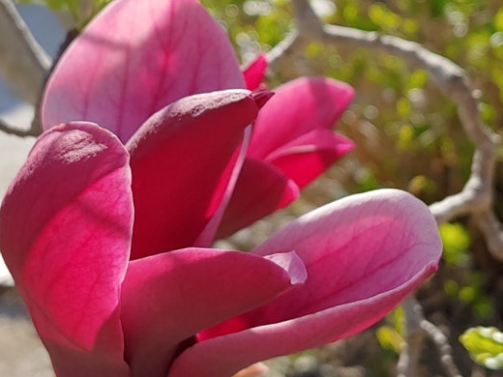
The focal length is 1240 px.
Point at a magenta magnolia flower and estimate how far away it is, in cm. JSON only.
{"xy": [188, 287], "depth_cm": 25.9}
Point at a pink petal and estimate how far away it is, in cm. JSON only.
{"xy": [75, 262], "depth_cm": 25.4}
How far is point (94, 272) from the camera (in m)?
0.255
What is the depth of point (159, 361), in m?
0.275
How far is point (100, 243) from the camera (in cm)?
25.3
